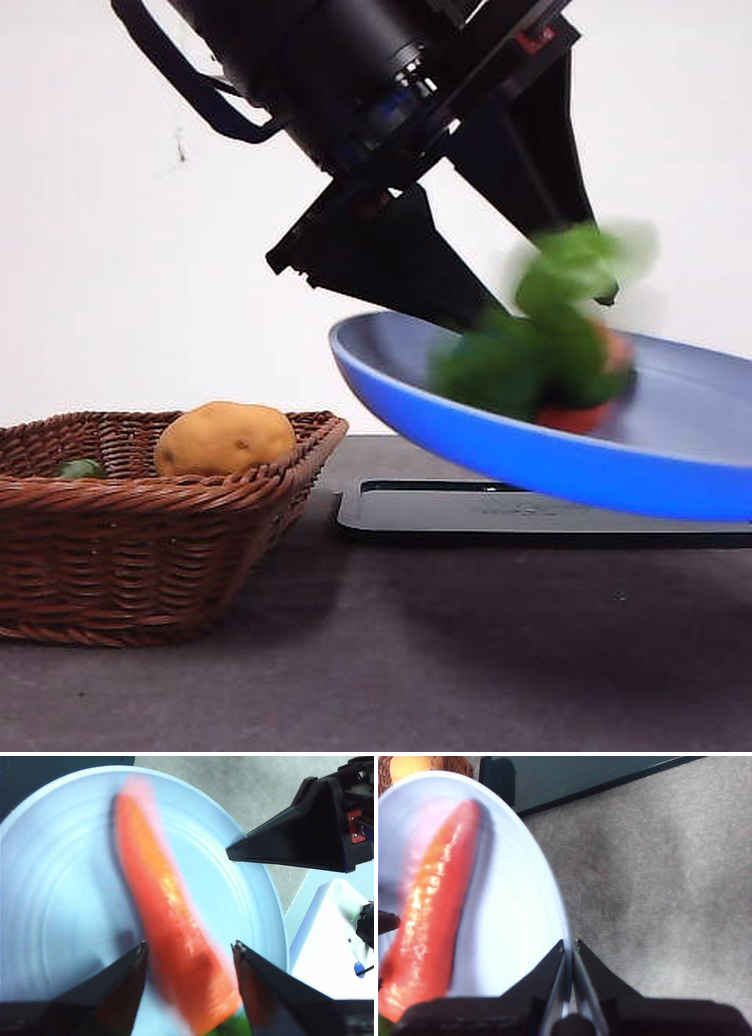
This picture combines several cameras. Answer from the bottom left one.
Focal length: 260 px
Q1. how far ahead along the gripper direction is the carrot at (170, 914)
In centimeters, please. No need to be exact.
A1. Something like 5 cm.

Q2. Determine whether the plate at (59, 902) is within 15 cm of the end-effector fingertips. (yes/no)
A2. Yes.

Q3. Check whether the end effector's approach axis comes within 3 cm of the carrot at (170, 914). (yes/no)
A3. Yes.

